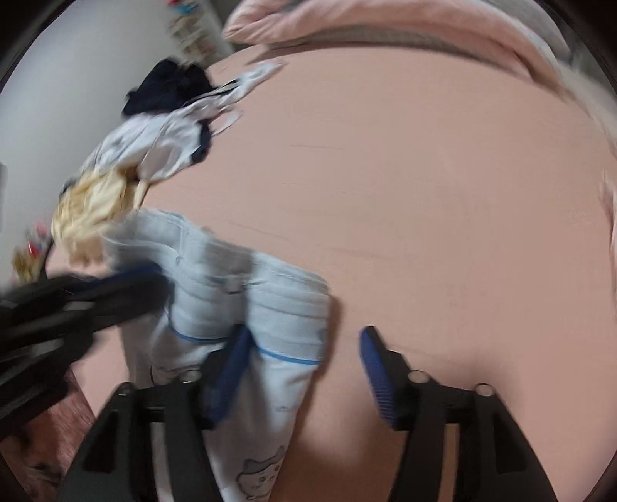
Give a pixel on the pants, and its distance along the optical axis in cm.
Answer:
(251, 294), 10.1 cm

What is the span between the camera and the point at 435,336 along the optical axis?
0.340ft

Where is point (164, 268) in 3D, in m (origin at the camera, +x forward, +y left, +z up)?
(0.093, 0.065, 0.000)

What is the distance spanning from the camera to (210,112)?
0.32 metres

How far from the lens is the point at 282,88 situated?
305mm

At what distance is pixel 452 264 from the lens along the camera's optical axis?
117mm

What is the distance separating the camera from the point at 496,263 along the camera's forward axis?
0.354ft

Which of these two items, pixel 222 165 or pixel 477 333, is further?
pixel 222 165

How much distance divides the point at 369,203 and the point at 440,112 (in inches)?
6.31

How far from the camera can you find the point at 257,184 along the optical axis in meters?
0.19

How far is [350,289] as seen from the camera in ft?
0.42

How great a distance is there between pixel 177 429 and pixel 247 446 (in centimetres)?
5.8

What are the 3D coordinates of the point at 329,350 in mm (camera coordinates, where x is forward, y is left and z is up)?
(117, -11, -41)

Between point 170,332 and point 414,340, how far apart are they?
0.389 feet

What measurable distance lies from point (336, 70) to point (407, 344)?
42.4cm

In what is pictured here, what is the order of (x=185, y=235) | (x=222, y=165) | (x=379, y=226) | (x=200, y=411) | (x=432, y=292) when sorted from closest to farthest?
(x=200, y=411) → (x=185, y=235) → (x=432, y=292) → (x=379, y=226) → (x=222, y=165)

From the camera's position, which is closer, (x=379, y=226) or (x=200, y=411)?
(x=200, y=411)

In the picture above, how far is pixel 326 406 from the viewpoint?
0.10 m
